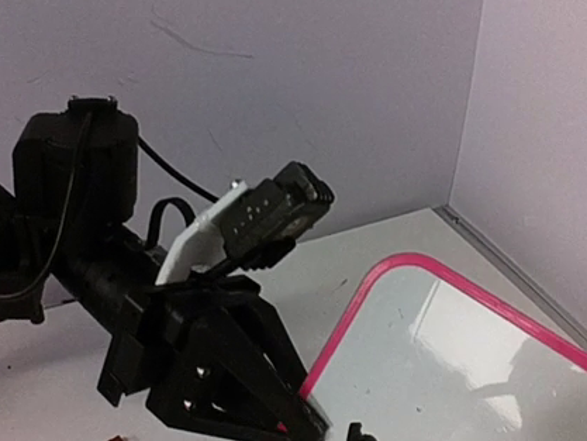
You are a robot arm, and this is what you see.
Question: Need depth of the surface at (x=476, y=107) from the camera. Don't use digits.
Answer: sixty-four centimetres

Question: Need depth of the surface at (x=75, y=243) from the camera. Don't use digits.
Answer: twenty-seven centimetres

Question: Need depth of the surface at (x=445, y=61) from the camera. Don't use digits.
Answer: sixty centimetres

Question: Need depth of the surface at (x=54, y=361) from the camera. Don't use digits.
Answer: forty-seven centimetres

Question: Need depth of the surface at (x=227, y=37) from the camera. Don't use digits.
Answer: forty-eight centimetres

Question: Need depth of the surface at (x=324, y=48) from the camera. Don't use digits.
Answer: fifty-three centimetres

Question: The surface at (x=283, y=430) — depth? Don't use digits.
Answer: twenty-two centimetres

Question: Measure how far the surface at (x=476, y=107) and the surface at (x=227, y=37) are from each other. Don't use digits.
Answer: thirty-six centimetres

